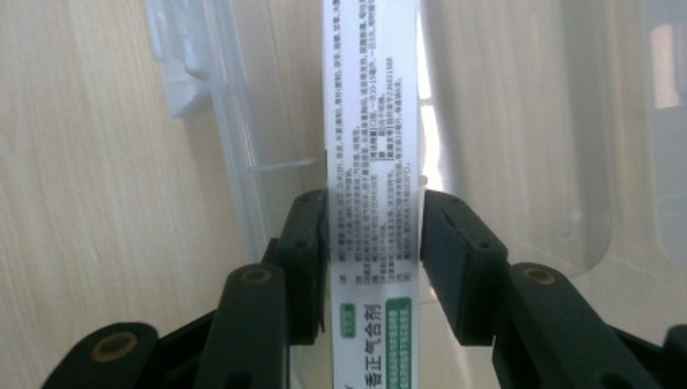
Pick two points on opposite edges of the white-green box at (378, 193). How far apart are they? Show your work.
True size ≈ 2.6 cm
Endpoints: (327, 195), (418, 193)
Size in the image = √((418 - 327)² + (195 - 193)²) = 91 px
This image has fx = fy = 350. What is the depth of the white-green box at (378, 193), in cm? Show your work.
Distance = focal length · true size / size in the image = 350 · 2.6 / 91 = 10.0 cm
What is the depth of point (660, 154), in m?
0.21
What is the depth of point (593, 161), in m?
0.21
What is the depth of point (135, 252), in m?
0.21
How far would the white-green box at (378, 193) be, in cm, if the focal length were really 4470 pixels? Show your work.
Distance = focal length · true size / size in the image = 4470 · 2.6 / 91 = 127.7 cm
